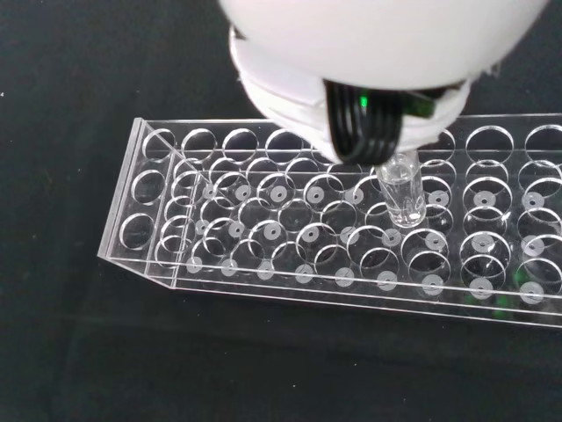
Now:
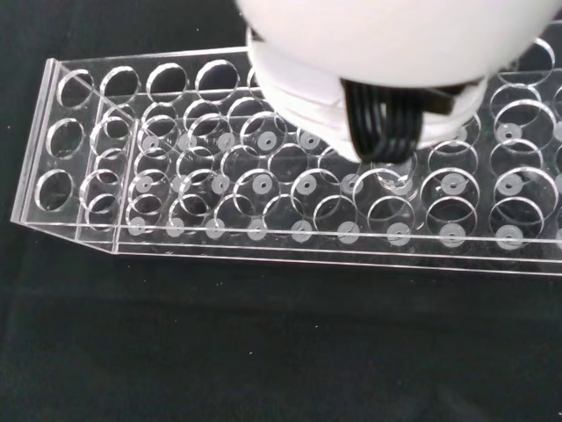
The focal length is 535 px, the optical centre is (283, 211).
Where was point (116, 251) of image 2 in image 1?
[174, 286]
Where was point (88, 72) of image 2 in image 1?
[170, 131]
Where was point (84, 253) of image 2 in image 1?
[144, 287]
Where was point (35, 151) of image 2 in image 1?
[121, 197]
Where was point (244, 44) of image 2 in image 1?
hidden
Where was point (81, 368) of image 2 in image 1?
[136, 392]
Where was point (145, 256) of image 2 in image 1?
[200, 292]
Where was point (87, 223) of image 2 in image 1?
[155, 260]
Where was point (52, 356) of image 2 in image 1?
[110, 379]
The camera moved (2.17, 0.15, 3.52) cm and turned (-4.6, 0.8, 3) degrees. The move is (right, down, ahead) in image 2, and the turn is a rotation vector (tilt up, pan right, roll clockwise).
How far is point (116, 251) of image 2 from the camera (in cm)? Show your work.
Same point in image 1: (174, 286)
Lens distortion: small
With the camera's turn undone = (174, 286) rotated by (4.6, -0.8, -3) degrees = (170, 249)
Shift in x = 170 - 116 = 54 px
Pixels from centre = 170 - 283 = -113 px
Depth = (focal length * move right - pixels from centre * move ahead) / shift = (535 * 2.17 - (-113) * 3.52) / 54 = (1160.95 - (-397.76)) / 54 = 1558.71 / 54 = 28.9 cm
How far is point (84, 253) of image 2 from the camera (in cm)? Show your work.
Same point in image 1: (144, 287)
Lens distortion: small
With the camera's turn undone = (144, 287) rotated by (4.6, -0.8, -3) degrees = (140, 251)
Shift in x = 140 - 84 = 56 px
Pixels from centre = 140 - 283 = -143 px
Depth = (focal length * move right - pixels from centre * move ahead) / shift = (535 * 2.17 - (-143) * 3.52) / 56 = (1160.95 - (-503.36)) / 56 = 1664.31 / 56 = 29.7 cm
